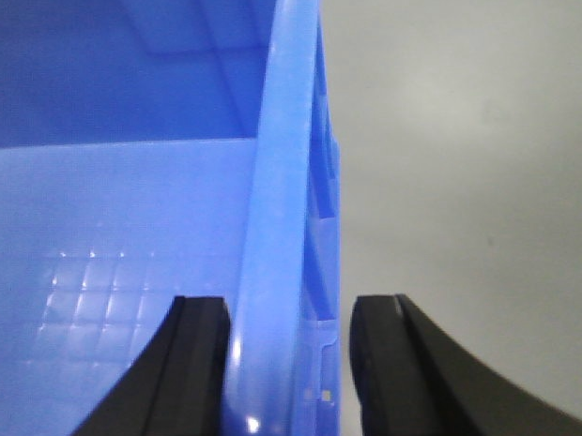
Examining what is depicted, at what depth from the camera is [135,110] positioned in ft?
1.008

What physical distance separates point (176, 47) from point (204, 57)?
0.015 metres

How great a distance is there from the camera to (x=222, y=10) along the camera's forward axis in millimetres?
218

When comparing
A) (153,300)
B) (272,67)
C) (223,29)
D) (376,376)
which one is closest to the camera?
(376,376)

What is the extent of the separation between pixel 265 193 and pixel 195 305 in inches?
1.19

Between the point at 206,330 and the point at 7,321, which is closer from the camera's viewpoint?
the point at 206,330

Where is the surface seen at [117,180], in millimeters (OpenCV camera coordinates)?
(-123, -27, 332)

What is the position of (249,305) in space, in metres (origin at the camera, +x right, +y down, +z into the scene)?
(-0.009, 0.019, 0.104)

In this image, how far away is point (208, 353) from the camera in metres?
0.092

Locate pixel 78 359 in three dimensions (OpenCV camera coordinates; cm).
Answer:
(-12.6, 8.4, 28.2)

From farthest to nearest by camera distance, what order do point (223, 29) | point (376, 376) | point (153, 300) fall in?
point (153, 300) > point (223, 29) > point (376, 376)

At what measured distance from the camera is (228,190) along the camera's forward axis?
1.030ft

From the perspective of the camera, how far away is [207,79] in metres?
0.269

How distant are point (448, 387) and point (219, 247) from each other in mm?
231

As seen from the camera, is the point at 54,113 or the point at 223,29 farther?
the point at 54,113

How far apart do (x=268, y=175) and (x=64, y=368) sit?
238mm

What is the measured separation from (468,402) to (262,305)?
0.150 ft

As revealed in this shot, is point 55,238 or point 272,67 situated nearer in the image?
point 272,67

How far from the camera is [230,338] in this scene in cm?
10.2

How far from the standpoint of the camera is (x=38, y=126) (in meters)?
0.332

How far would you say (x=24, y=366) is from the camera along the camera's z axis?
283mm

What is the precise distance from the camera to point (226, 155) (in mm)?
325
